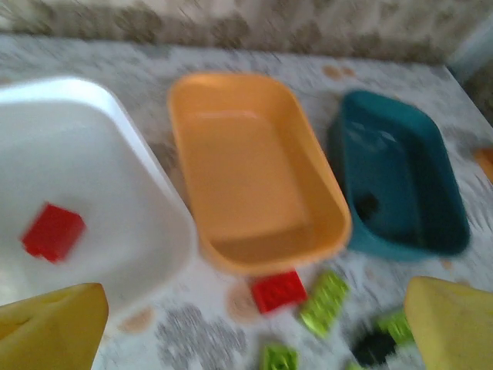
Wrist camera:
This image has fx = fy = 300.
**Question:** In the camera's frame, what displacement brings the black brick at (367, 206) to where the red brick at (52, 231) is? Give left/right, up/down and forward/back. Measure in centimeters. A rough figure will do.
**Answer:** Left by 32 cm, then down by 1 cm, then back by 11 cm

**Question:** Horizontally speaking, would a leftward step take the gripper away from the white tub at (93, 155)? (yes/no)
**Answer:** No

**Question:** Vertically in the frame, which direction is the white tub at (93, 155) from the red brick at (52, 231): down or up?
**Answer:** Up

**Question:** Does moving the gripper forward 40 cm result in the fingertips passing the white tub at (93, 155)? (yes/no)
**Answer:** Yes

